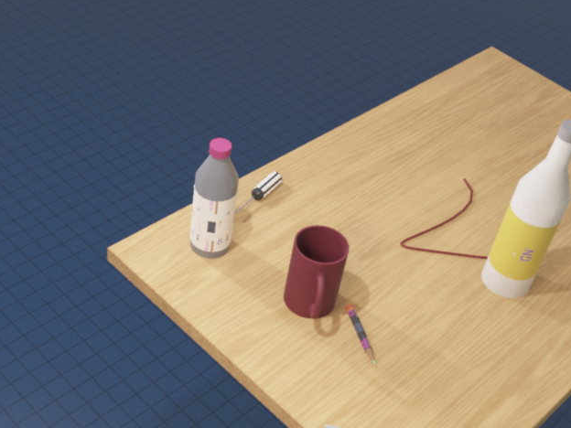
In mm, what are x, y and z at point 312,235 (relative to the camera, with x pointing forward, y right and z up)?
(1290, 38, -31)

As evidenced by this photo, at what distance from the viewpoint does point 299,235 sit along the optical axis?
1.270 meters

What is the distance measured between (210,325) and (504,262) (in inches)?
17.63

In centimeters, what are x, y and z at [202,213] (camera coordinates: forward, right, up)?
(130.7, -12.0, 0.1)

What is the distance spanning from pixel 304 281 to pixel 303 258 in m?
0.040

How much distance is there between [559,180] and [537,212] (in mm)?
55

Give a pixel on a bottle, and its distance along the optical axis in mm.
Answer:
[532, 219], 1282 mm

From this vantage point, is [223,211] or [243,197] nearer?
[223,211]

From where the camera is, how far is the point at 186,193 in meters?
2.719

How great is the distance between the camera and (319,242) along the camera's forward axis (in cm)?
130.2

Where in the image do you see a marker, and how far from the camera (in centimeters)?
(360, 331), 128.1 centimeters

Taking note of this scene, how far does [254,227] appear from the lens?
1428mm

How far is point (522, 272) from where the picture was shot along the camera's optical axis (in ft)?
4.430

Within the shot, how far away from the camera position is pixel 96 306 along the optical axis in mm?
2347

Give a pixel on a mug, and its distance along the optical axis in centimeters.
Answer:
[314, 278], 124.5 centimeters

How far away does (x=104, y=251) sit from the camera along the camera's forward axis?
8.189 feet

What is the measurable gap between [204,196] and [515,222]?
44.9cm

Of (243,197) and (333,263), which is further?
(243,197)

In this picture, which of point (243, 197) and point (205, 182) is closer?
point (205, 182)

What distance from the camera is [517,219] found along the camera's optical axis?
1.299m
